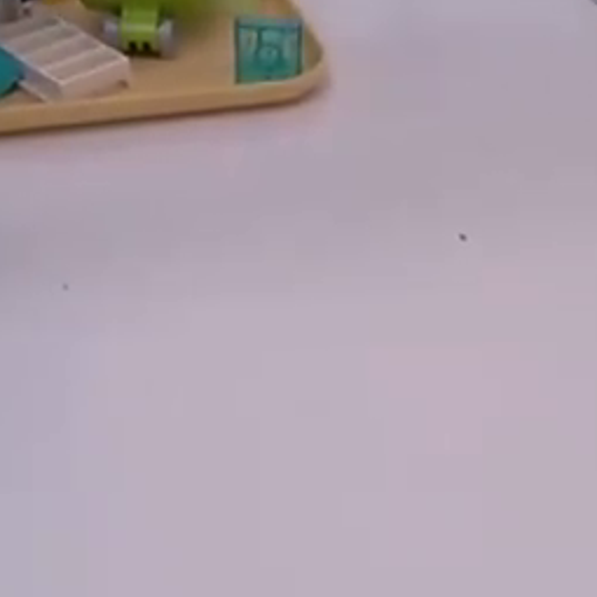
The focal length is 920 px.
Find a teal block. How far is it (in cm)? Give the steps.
Pixel: (270, 45)
Endpoints: (235, 50), (300, 50)
Size in pixels = 300 - 235 = 65 px
Actual size ≈ 3.3 cm
Distance from the camera = focal length * actual size / size in pixels = 920 * 3.3 / 65 = 46.7 cm
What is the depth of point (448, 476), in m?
0.293
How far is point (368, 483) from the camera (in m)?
0.288
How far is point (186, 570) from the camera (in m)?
0.261
